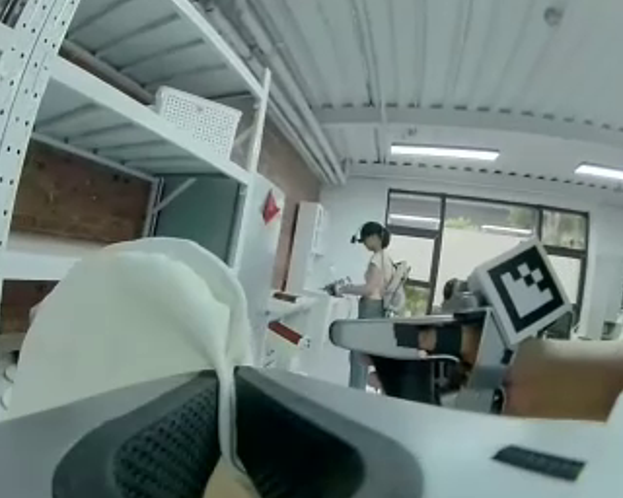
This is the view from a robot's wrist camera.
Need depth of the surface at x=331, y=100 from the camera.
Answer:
311.6 centimetres.
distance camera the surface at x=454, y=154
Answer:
324.3 centimetres.
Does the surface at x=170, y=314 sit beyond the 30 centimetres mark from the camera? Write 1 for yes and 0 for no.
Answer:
0
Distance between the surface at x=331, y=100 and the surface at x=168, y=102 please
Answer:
261.0 centimetres.
